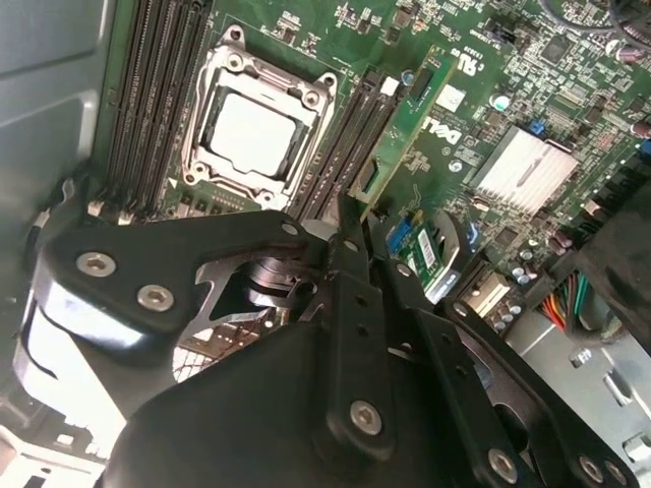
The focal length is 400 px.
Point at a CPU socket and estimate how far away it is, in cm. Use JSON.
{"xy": [260, 119], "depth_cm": 23.4}
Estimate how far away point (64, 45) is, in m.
0.189
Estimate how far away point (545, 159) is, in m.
0.235
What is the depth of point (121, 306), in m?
0.070
